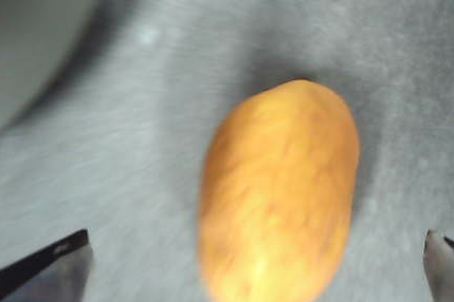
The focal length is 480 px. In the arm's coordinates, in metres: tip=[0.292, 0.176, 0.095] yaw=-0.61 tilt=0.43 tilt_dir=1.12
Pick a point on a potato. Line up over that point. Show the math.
Potato: at (277, 200)
Where the gripper would land: (263, 234)
Gap right in the picture ≈ 0.005 m
Gap up in the picture ≈ 0.011 m
Picture right, in the arm's axes = (cos(yaw), sin(yaw)) = (cos(-0.61), sin(-0.61)) = (0.820, -0.573)
Picture up, in the arm's axes = (-sin(yaw), cos(yaw)) = (0.573, 0.820)
Move = gap right × picture right + gap up × picture up = 0.005 × (0.820, -0.573) + 0.011 × (0.573, 0.820) = (0.010, 0.006) m
Target = tip + move = (0.292, 0.176) + (0.010, 0.006) = (0.302, 0.182) m
Length of the move = √(0.010² + 0.006²) = 0.012 m
Lined up already (within 0.02 m)? 0.012 < 0.02, so yes
